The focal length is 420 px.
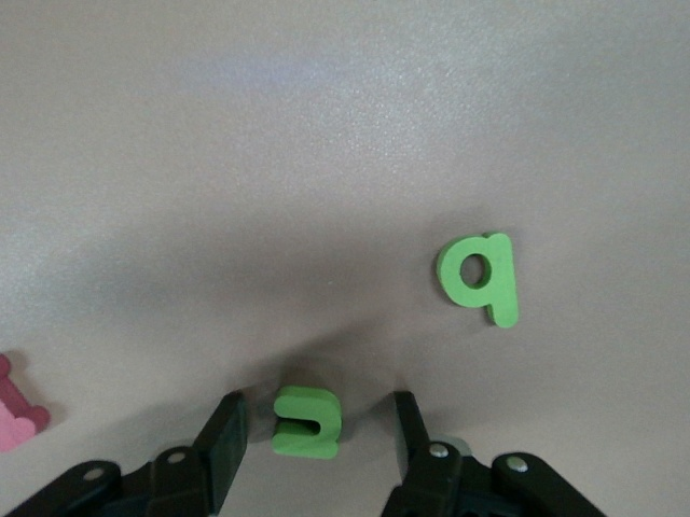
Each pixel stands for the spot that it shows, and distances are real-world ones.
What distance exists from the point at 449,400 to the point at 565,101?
0.109 meters

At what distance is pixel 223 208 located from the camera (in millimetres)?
139

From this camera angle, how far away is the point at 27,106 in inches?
5.24

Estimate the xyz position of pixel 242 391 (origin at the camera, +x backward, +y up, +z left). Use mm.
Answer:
(-151, -48, 38)

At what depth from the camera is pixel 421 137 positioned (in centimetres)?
13.6

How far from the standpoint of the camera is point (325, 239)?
14.1 cm

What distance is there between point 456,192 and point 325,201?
44 mm

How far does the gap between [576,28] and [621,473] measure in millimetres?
161

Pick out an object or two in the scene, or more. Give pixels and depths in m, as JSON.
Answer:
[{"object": "small green letter", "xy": [305, 419], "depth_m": 0.154}]

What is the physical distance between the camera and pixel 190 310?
0.145 metres

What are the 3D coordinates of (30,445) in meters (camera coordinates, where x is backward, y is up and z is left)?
(-0.154, -0.069, 0.118)

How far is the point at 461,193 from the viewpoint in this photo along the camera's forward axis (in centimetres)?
13.9

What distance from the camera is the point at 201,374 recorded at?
150 millimetres

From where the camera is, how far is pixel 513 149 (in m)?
0.136

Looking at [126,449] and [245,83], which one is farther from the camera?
[126,449]

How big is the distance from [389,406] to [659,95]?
13.8cm

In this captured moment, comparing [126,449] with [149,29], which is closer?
[149,29]
